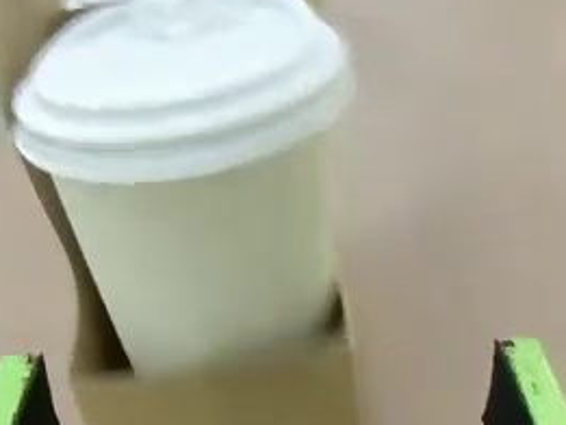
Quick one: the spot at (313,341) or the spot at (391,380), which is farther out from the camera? The spot at (391,380)
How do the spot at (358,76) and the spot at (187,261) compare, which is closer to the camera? The spot at (187,261)
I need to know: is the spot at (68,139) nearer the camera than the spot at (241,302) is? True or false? True
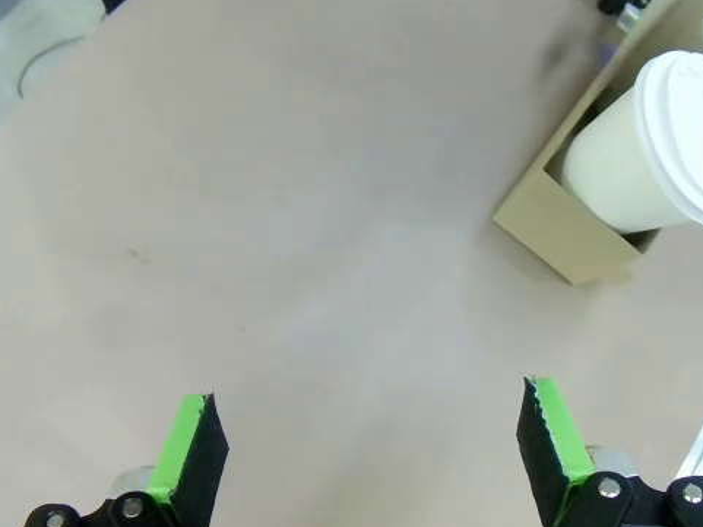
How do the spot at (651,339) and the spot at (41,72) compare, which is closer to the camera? The spot at (651,339)
